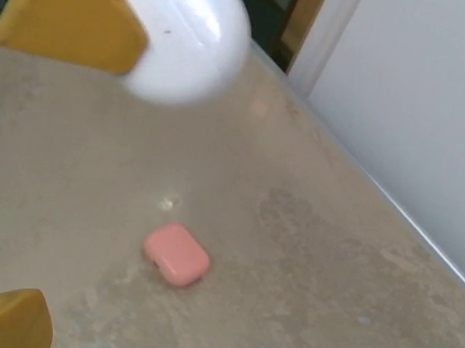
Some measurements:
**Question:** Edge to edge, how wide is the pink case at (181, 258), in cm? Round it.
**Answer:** Approximately 4 centimetres

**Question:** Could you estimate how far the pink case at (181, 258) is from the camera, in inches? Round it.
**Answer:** Approximately 16 inches

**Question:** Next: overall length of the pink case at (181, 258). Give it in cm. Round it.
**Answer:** Approximately 6 centimetres

